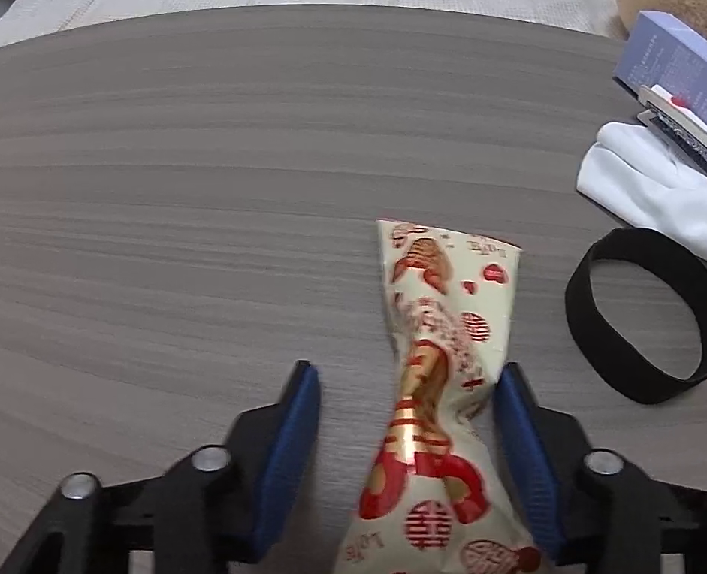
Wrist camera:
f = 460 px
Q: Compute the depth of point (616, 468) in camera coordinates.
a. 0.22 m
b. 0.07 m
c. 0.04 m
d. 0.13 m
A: b.
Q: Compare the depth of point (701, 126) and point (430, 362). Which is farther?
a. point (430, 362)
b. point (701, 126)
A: b.
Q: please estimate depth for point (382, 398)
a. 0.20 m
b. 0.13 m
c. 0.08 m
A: b.
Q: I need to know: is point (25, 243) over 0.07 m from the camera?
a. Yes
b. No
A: a.
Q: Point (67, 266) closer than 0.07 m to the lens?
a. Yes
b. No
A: b.
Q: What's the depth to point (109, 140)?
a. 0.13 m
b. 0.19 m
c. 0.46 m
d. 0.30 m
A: b.
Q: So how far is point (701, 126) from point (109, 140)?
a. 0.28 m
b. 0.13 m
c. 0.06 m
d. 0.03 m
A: a.
